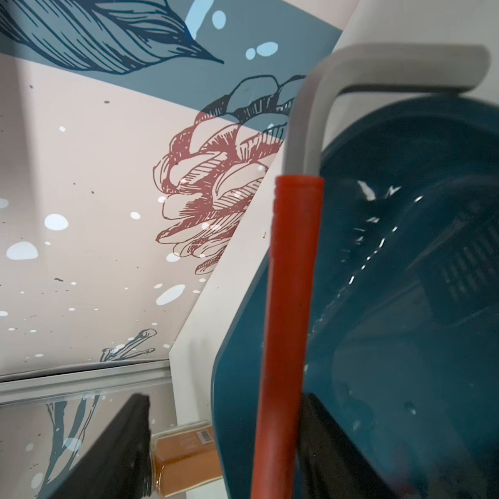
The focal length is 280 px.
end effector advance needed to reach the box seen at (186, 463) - 11.4 cm
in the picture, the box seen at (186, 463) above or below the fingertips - below
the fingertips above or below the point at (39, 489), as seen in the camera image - above
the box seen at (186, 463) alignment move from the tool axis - 3.7 cm left; 25.0 cm down
